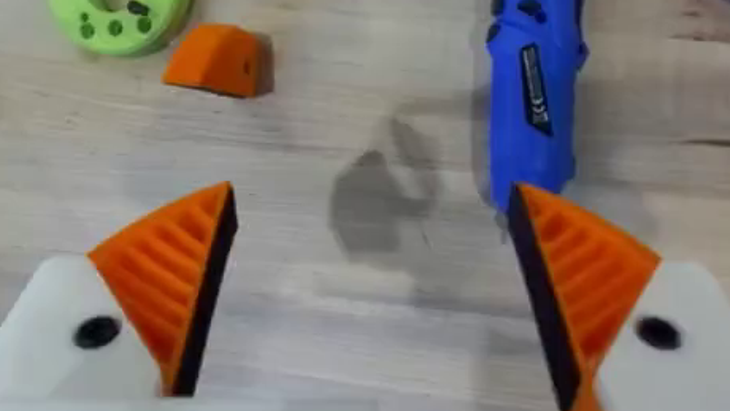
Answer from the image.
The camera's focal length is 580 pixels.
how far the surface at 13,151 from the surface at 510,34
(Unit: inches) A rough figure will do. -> 13 inches
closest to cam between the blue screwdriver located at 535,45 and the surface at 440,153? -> The blue screwdriver located at 535,45
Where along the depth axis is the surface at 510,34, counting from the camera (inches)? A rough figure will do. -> 12 inches
